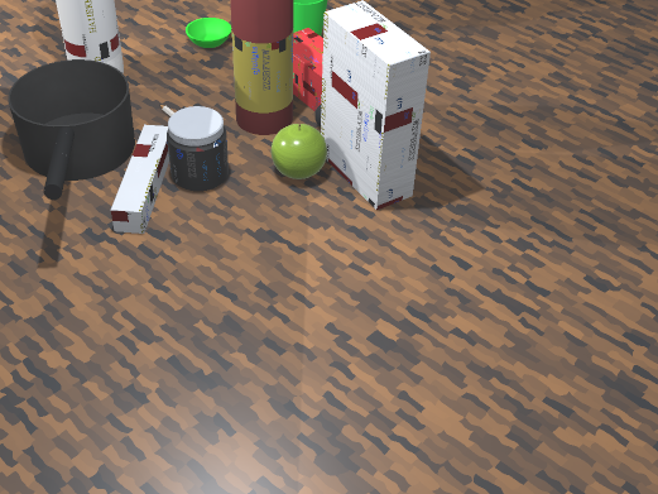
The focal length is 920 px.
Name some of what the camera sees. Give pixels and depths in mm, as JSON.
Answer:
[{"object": "bowl", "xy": [209, 32], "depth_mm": 1602}, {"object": "box", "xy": [142, 181], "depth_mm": 1246}, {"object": "bottle", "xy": [262, 33], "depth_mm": 1281}, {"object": "jar", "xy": [197, 148], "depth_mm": 1241}]

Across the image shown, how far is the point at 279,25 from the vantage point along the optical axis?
1283 mm

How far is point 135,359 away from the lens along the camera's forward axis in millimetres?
1065

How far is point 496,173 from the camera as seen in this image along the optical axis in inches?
52.89

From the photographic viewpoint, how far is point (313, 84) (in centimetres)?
141.5

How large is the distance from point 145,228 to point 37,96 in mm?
304

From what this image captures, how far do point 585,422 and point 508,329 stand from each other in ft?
0.500

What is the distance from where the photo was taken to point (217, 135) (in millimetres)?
1248

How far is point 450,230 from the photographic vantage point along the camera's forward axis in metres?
1.249

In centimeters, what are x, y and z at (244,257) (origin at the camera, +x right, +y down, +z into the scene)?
(-11.1, 1.3, 119.9)

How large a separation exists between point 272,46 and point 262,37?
0.067 feet

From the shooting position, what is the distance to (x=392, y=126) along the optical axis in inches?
46.80

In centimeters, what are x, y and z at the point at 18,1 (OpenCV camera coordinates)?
(-56.8, -44.8, 167.8)

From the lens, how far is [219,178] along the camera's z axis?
4.229ft
